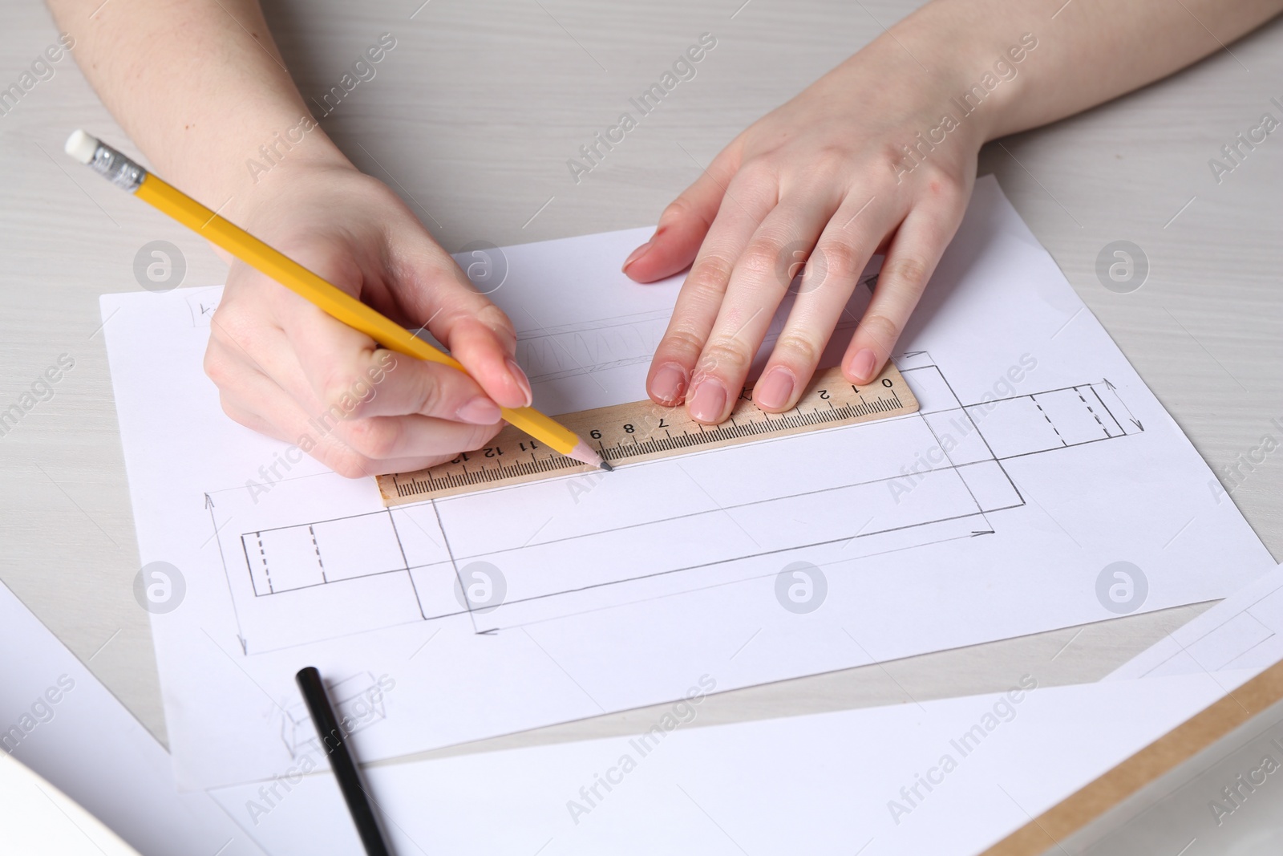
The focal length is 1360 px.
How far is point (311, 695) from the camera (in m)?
0.35
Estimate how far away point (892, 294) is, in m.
0.45
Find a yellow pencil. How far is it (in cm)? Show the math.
Pixel: (305, 281)
Edges: (70, 139), (609, 466)
Apparent size = sqrt((609 - 70)**2 + (466 - 139)**2) = 630 px
Actual size ~ 15.4 cm
Depth = focal length * actual size / apparent size = 1360 * 15.4 / 630 = 33.2 cm
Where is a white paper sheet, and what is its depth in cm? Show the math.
Pixel: (660, 529)
Edges: (147, 556), (1199, 457)
Apparent size = sqrt((1199 - 147)**2 + (556 - 457)**2) = 1057 px
Actual size ~ 30.5 cm
Depth = focal length * actual size / apparent size = 1360 * 30.5 / 1057 = 39.2 cm
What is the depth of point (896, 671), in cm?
36.8
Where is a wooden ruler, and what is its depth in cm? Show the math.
Pixel: (652, 436)
Edges: (378, 485), (906, 389)
Apparent size = sqrt((906 - 378)**2 + (485 - 389)**2) = 537 px
Actual size ~ 16.5 cm
Depth = focal length * actual size / apparent size = 1360 * 16.5 / 537 = 41.8 cm
